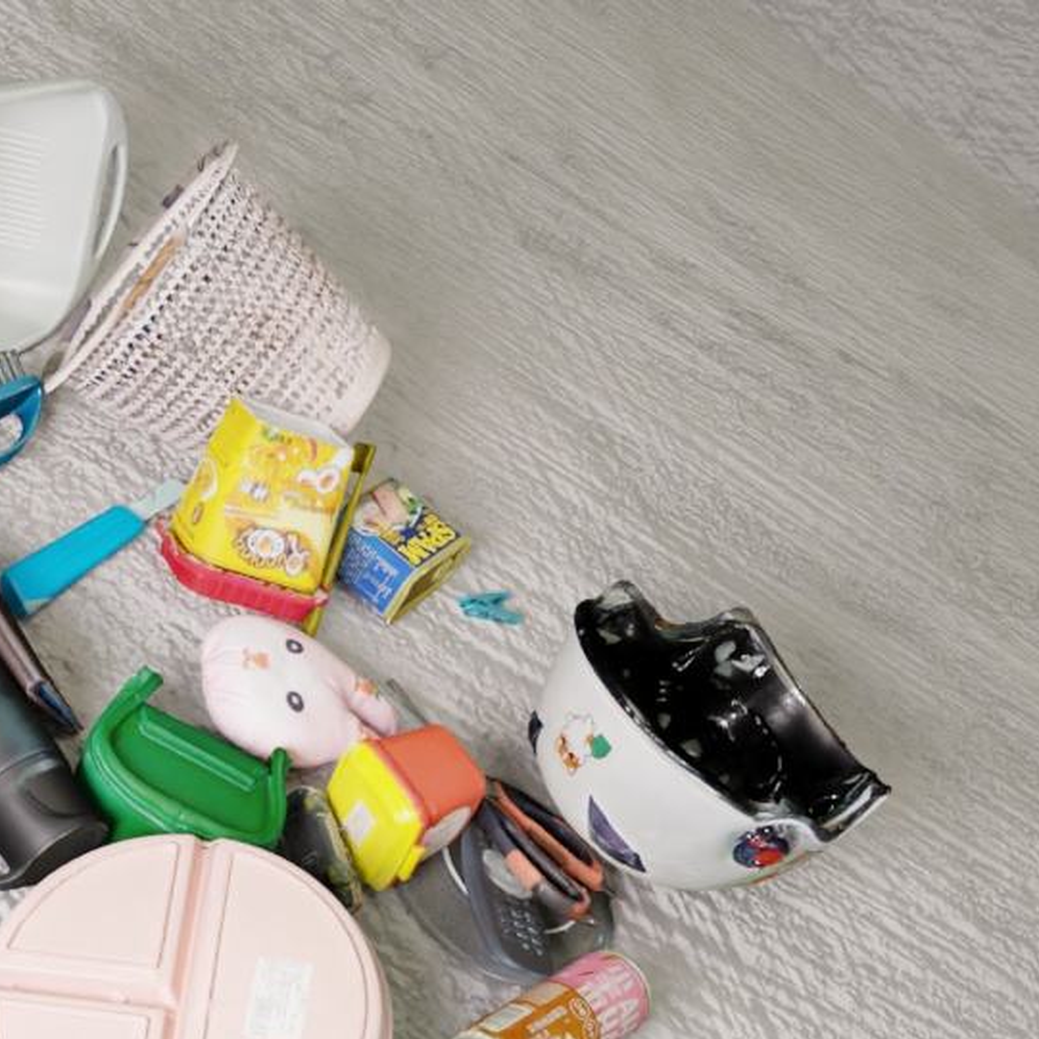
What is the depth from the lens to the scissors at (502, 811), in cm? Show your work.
Edges: (387, 684), (606, 889)
True span across the view ≈ 20.2 cm
Apparent span = √((606 − 387)² + (889 − 684)²) = 300 px
Focal length ≈ 1760 px
Distance = focal length × true span / apparent span = 1760 × 20.2 / 300 = 118.5 cm
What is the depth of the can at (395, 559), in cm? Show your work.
Edges: (358, 500), (448, 577)
True span across the view ≈ 8.9 cm
Apparent span = √((448 − 358)² + (577 − 500)²) = 118 px
Distance = focal length × true span / apparent span = 1760 × 8.9 / 118 = 132.7 cm
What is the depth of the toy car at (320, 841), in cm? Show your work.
Edges: (295, 787), (350, 911)
True span across the view ≈ 8.5 cm
Apparent span = √((350 − 295)² + (911 − 787)²) = 136 px
Distance = focal length × true span / apparent span = 1760 × 8.5 / 136 = 110.0 cm
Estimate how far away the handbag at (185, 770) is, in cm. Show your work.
Edges: (79, 763), (290, 763)
True span across the view ≈ 12.8 cm
Apparent span = 290 − 79 = 211 px
Distance = focal length × true span / apparent span = 1760 × 12.8 / 211 = 106.8 cm
